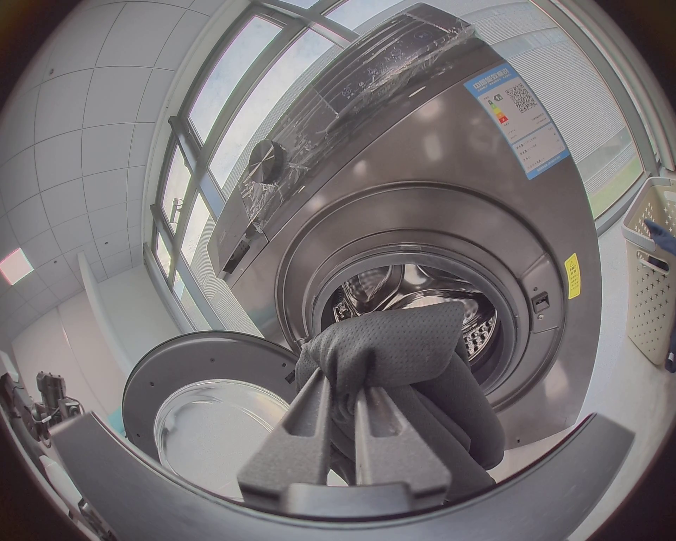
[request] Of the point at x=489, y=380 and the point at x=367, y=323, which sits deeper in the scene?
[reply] point at x=489, y=380
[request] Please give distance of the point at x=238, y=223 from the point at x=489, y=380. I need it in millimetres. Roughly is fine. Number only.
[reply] 474
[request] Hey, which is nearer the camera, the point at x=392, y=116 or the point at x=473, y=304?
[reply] point at x=392, y=116
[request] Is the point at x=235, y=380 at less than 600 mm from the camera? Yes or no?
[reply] Yes
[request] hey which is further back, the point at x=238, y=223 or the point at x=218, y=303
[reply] point at x=218, y=303
